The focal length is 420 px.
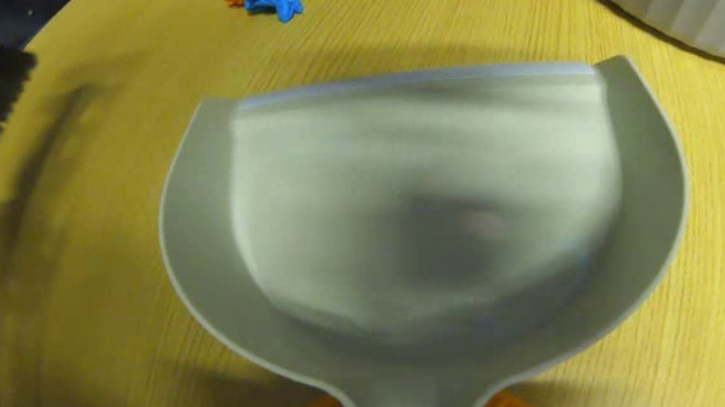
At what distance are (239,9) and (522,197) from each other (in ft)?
0.863

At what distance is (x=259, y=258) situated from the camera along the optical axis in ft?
0.552

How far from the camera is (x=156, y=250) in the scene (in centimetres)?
18.9

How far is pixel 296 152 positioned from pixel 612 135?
0.453ft

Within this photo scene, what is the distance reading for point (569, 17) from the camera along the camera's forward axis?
0.640 feet

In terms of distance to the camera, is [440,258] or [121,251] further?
[121,251]

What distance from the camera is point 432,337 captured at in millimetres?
137

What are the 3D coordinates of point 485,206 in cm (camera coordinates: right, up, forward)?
(4.7, -0.1, 15.3)

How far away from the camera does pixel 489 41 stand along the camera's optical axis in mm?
199

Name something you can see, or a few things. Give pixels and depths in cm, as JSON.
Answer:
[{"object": "grey dustpan", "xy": [425, 204], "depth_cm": 15.9}]

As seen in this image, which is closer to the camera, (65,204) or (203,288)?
(203,288)

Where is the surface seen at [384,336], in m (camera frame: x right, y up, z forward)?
(0.007, -0.055, 0.141)

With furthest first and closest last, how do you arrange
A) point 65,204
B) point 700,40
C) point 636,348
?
point 65,204 → point 700,40 → point 636,348

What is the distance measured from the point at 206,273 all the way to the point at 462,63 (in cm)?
16.5

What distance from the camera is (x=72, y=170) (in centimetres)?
24.3

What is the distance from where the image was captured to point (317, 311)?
15.2 centimetres

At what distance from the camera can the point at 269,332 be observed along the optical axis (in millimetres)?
138

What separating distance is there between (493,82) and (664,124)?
76 mm
